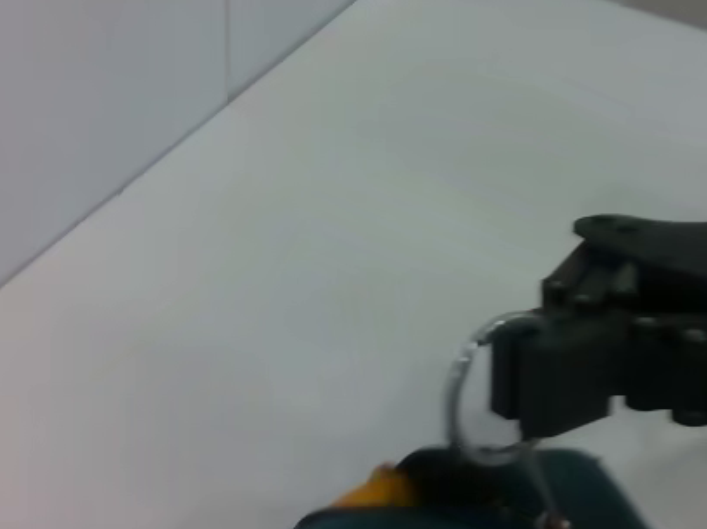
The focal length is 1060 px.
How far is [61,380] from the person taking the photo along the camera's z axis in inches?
18.72

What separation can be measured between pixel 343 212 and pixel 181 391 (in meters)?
0.148

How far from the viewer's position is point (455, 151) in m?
0.628

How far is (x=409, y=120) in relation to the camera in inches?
25.38

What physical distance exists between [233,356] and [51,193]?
11.8 centimetres

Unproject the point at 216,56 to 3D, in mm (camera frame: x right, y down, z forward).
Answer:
(-76, -117, 597)

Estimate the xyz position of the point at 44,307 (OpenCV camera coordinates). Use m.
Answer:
(-0.143, 0.020, 0.504)

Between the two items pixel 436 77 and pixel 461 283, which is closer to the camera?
pixel 461 283

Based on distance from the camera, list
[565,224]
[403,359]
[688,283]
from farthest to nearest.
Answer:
[565,224] > [403,359] > [688,283]

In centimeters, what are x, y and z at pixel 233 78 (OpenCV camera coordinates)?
(-7.0, -10.9, 62.5)

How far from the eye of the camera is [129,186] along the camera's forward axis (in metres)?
0.570

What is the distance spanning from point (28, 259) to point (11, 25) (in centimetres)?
12.4

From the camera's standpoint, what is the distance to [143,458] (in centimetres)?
45.1

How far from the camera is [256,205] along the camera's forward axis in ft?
1.877

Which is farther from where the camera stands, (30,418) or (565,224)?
(565,224)

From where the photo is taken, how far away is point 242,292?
526mm

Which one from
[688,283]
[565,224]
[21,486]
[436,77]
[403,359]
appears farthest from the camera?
[436,77]

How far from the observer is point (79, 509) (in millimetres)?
431

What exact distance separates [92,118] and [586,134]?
30.1 centimetres

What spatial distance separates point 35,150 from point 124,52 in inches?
2.65

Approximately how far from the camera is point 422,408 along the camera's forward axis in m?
0.481

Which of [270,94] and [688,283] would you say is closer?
[688,283]

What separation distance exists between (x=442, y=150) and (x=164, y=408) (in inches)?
9.63
